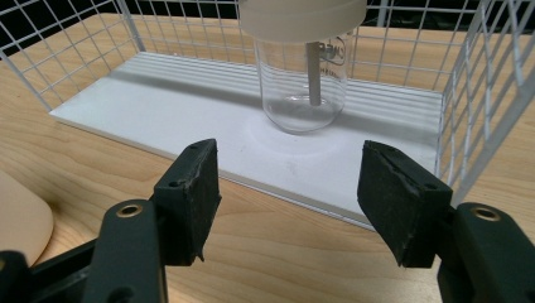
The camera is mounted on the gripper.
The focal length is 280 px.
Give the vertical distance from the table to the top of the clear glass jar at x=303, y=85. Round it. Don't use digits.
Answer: ten centimetres
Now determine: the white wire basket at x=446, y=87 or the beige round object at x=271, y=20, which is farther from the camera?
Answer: the white wire basket
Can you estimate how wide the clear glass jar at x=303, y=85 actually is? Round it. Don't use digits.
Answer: six centimetres
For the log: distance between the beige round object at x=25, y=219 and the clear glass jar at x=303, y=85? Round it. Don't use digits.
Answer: twenty-two centimetres
